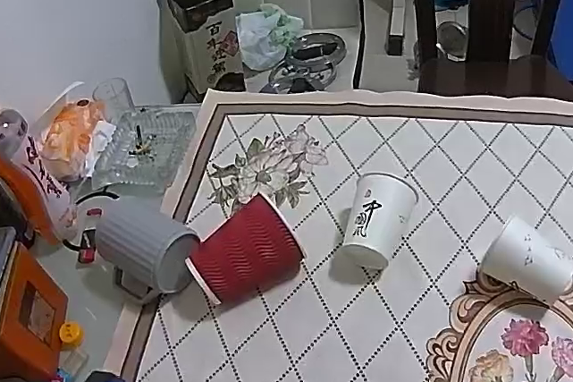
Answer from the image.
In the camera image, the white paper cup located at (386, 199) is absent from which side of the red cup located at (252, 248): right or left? Left.
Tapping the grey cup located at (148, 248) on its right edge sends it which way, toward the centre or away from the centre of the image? Away from the centre.
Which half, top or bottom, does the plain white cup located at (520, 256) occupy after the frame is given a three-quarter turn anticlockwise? Bottom.
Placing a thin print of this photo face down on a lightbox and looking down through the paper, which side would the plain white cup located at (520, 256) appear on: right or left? Left.
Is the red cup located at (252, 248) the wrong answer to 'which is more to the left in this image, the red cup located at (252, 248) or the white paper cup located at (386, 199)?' No.
